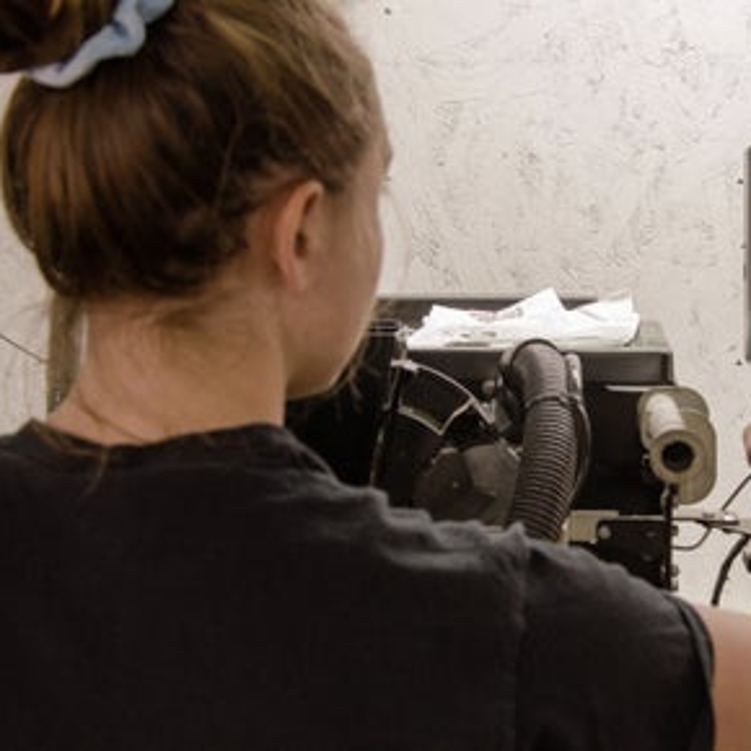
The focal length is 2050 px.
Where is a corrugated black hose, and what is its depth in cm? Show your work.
Location: (545, 433)
Opposite edges: (542, 340), (550, 539)
Span in pixels = √((550 − 542)² + (539 − 340)²) = 199 px
True span ≈ 18.8 cm
Depth = focal length × true span / span in pixels = 2050 × 18.8 / 199 = 193.7 cm
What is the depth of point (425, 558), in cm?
143.4
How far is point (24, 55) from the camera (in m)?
1.411
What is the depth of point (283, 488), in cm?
142.4
